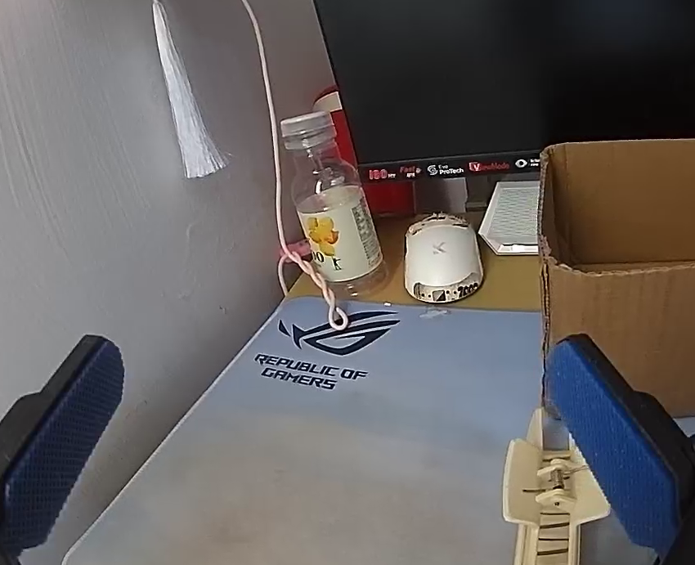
The bottle at (336, 216) and the blue mouse mat at (311, 477): which is further from the camera?
For the bottle at (336, 216) versus the blue mouse mat at (311, 477), the deeper object is the bottle.
Compared to the clip at (544, 526), how much farther from the lens is pixel (495, 338) (m)?
Taking the clip at (544, 526) as the reference, pixel (495, 338) is farther away by 0.164 m.
I want to know how far pixel (443, 431) is from the camera. Answer in m.
The depth of pixel (443, 431) is 0.282 m.
What is the distance between the blue mouse mat at (311, 477) and the bottle at (336, 216), measured point to point (m)?
The distance from the blue mouse mat at (311, 477) to the bottle at (336, 216) is 0.196 m.
How far back from the lens is pixel (114, 423) (m)?
Measured from the camera, pixel (114, 423) is 0.325 m away.
What's the depth to pixel (204, 182) (m)?
From where the picture was taken, pixel (204, 182) is about 0.395 m away.
what's the real distance the clip at (544, 526) to pixel (222, 253)
Answer in m.
Between the clip at (544, 526) and pixel (222, 253), the distance is 0.333 m.
